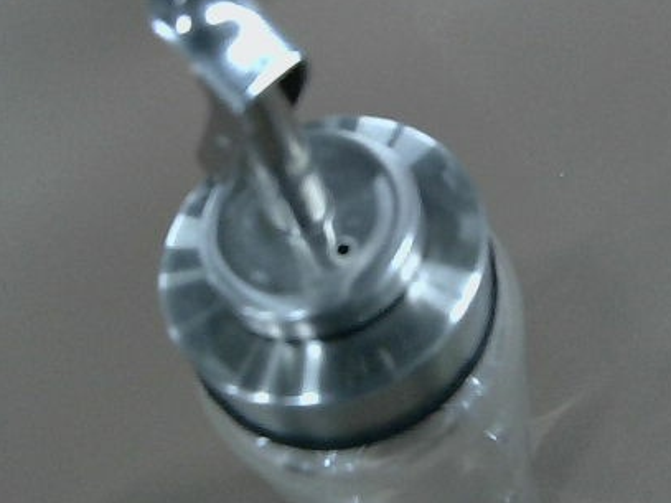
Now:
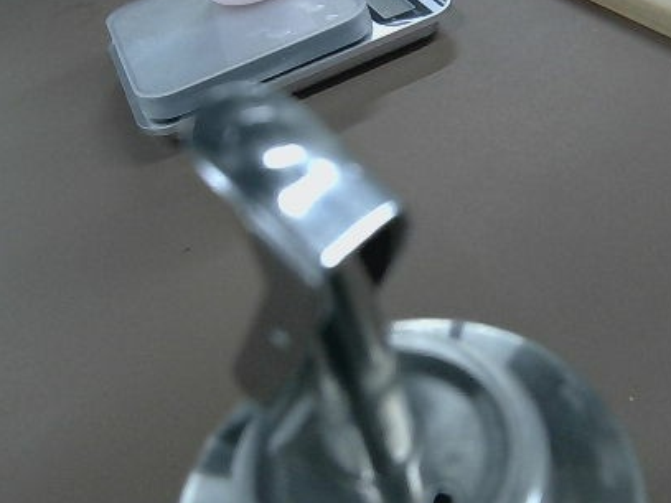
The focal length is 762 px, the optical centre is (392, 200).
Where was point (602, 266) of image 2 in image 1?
[553, 58]
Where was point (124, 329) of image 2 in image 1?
[112, 101]
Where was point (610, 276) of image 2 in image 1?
[559, 67]
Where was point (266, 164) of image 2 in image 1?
moved
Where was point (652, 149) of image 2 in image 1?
out of view
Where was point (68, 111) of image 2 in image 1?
out of view
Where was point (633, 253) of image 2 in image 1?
[583, 47]
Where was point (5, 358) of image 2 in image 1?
[4, 125]
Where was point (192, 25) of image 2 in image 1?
out of view
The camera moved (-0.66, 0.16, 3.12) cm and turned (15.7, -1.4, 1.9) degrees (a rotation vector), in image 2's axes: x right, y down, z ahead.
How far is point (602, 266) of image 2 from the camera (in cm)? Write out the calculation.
In image 1: (553, 58)
Lens distortion: small
Without the rotation = (553, 58) rotated by (-15.7, 1.4, -1.9) degrees = (569, 263)
Parallax in x = 569 - 602 = -33 px
Pixels from centre = 569 - 392 = 177 px
Depth = (focal length · move right - pixels from centre · move ahead) / parallax = (762 · (-0.66) - 177 · 3.12) / (-33) = (-502.92 - 552.24) / (-33) = -1055.16 / (-33) = 32.0 cm
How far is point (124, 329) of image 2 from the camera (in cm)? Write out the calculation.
In image 1: (112, 101)
Lens distortion: small
Without the rotation = (112, 101) rotated by (-15.7, 1.4, -1.9) degrees = (132, 320)
Parallax in y = 320 - 329 = -9 px, too small to triangulate
Depth ≈ 34.4 cm
